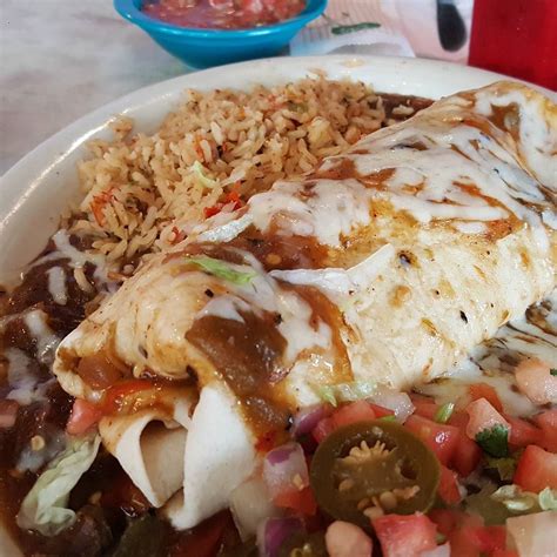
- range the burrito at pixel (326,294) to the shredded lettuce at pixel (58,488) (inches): 4.0
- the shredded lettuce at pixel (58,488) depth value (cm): 34.9
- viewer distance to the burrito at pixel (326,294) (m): 0.349
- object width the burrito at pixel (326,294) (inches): 2.8
